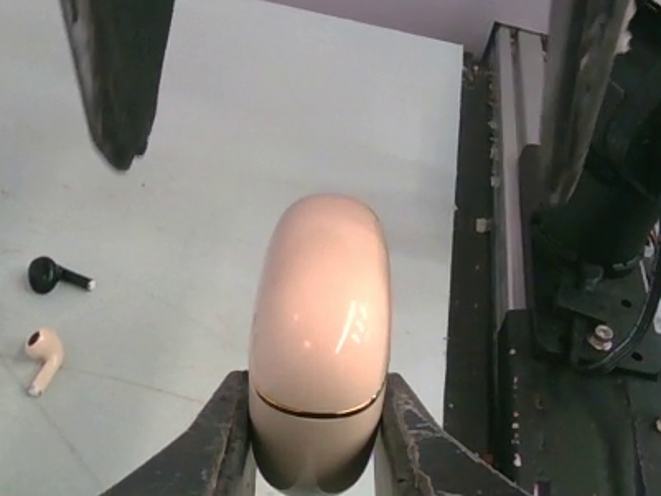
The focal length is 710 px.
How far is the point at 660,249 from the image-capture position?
39.4 centimetres

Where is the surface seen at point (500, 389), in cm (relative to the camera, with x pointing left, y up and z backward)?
(-8.7, -7.3, -35.7)

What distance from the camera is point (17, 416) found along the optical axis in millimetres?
298

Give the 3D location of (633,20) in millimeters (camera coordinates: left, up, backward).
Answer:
(-146, 109, -348)

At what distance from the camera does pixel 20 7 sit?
56.6cm

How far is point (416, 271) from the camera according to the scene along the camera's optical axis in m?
0.410

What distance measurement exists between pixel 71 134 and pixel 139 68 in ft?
1.140

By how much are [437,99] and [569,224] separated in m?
0.195

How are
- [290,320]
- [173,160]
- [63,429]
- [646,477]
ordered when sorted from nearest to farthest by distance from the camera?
[290,320] < [63,429] < [646,477] < [173,160]

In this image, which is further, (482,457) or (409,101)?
(409,101)

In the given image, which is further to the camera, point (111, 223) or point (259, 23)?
point (259, 23)

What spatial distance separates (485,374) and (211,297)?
14.9 cm

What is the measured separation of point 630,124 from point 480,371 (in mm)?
142

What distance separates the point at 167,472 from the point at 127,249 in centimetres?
30.8

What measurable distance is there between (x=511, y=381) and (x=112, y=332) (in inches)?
7.84

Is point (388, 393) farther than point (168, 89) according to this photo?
No

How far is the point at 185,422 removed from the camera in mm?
310

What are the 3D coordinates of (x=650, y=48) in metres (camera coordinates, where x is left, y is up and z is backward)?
(-0.151, 0.094, -0.340)

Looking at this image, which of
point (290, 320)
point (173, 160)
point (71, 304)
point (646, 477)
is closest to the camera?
point (290, 320)

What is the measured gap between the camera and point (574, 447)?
1.076ft

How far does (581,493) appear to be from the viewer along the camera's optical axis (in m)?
0.309

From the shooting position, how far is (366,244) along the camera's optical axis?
4.68 inches

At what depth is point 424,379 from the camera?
1.146 feet
